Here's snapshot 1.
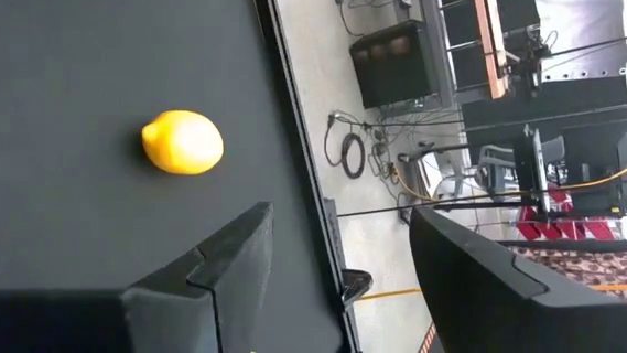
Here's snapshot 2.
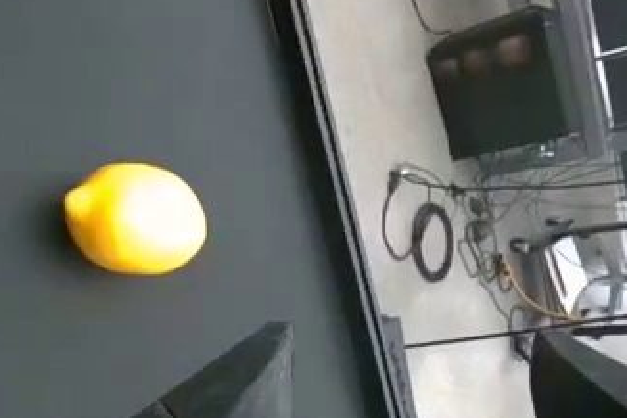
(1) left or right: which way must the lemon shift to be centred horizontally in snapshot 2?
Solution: right
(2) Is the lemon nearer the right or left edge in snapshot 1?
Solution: left
